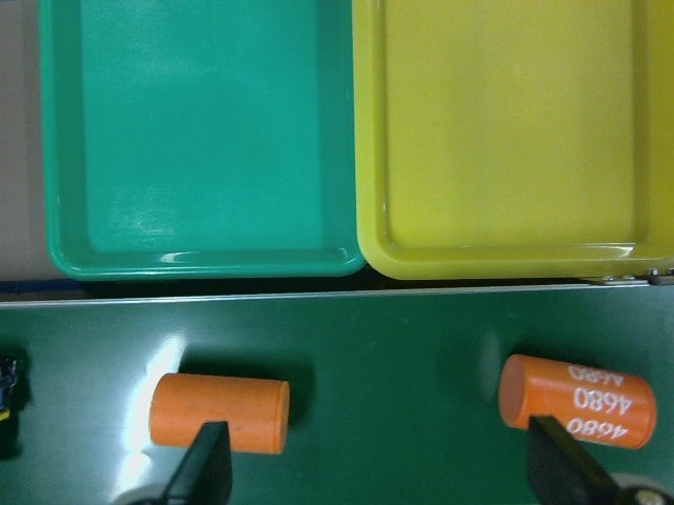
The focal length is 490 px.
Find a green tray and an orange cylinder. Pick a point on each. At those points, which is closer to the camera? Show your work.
Green tray: pixel (197, 118), depth: about 39.2 cm
Orange cylinder: pixel (187, 400), depth: about 30.5 cm
Depths: 30.5 < 39.2
Closer: orange cylinder
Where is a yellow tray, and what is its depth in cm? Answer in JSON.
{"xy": [516, 118], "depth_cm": 39.0}
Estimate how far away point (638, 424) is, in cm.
29.6
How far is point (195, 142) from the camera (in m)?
0.392
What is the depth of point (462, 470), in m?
0.335
